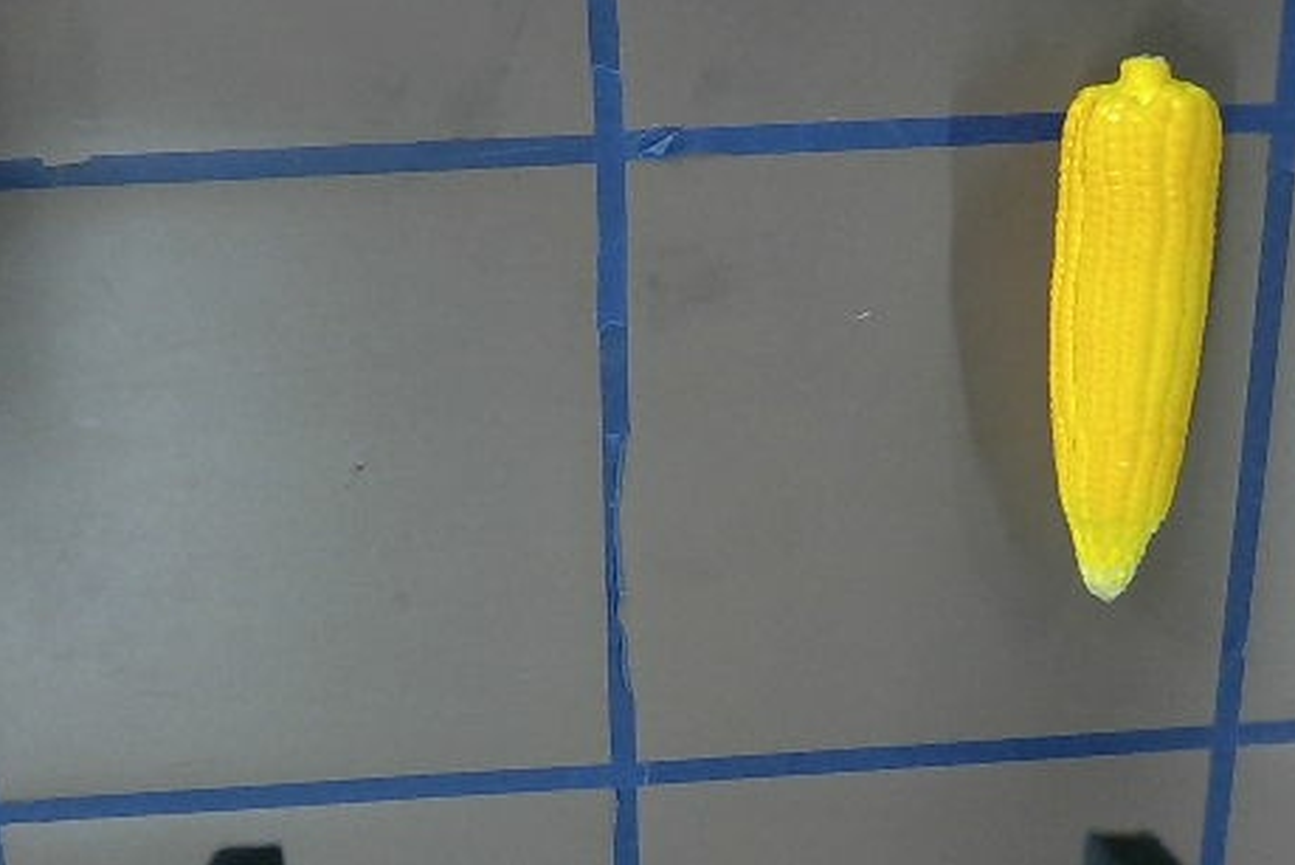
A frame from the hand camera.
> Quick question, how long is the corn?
18.9 cm
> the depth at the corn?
40.9 cm
